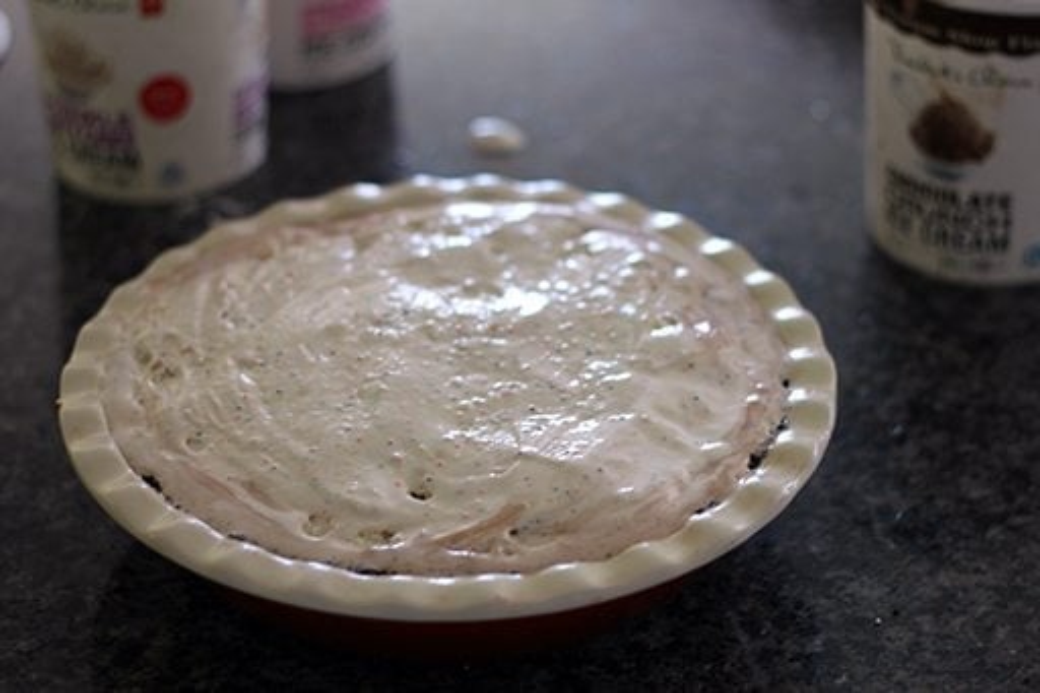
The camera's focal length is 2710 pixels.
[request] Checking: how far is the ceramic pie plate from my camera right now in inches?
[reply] approx. 35.9 inches
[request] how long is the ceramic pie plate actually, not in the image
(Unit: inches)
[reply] approx. 10.0 inches
